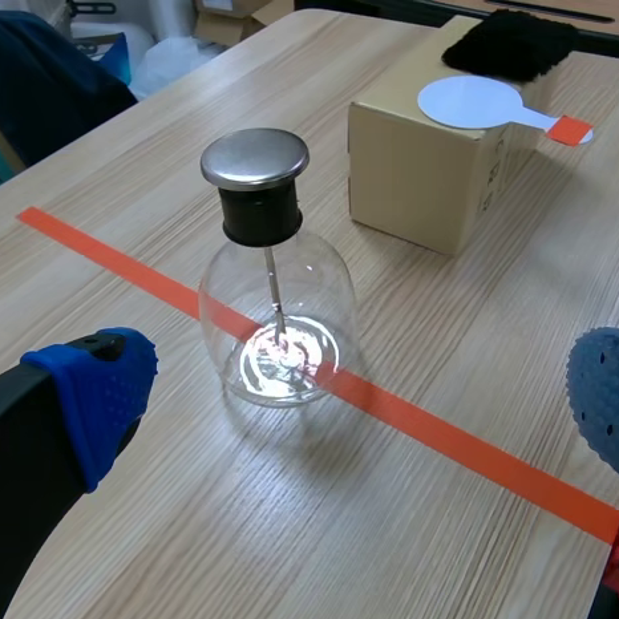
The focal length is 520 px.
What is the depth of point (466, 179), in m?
0.348
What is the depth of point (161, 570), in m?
0.273
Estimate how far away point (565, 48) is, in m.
0.380
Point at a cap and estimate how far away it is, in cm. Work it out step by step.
Position in the image: (254, 165)
Edges: (255, 129), (255, 246)
Size in pixels = 246 − 129 = 117 px
Real size ≈ 5.5 cm
Distance from the camera = focal length × real size / size in pixels = 520 × 5.5 / 117 = 24.4 cm
